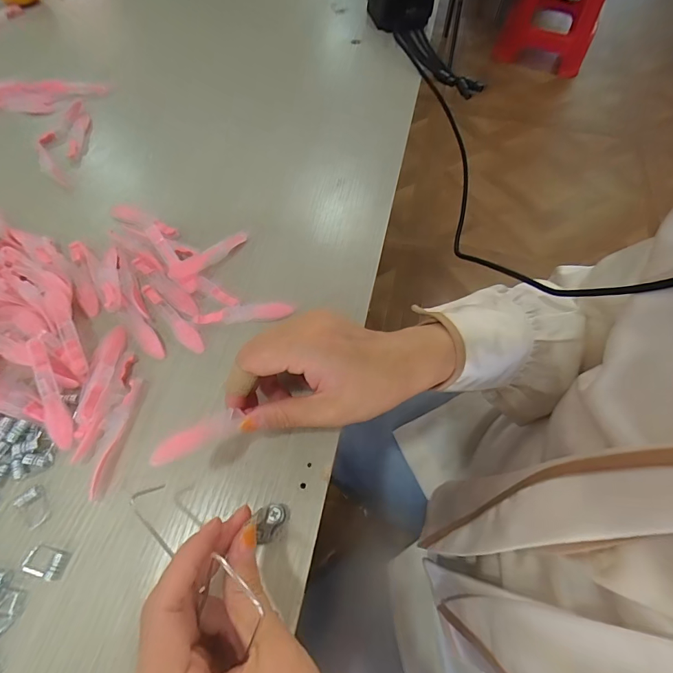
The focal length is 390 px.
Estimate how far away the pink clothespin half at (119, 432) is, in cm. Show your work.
Opposite edges: (137, 378), (89, 498)
Real span: about 8.8 cm
Span in the image = sqrt((137 - 89)^2 + (498 - 378)^2) = 129 px
Distance from the camera = focal length * real span / span in the image = 390 * 8.8 / 129 = 26.6 cm
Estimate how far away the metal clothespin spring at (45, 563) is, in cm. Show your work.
Opposite edges: (26, 556), (65, 569)
Real span: about 2.4 cm
Span in the image = sqrt((65 - 26)^2 + (569 - 556)^2) = 41 px
Distance from the camera = focal length * real span / span in the image = 390 * 2.4 / 41 = 22.8 cm
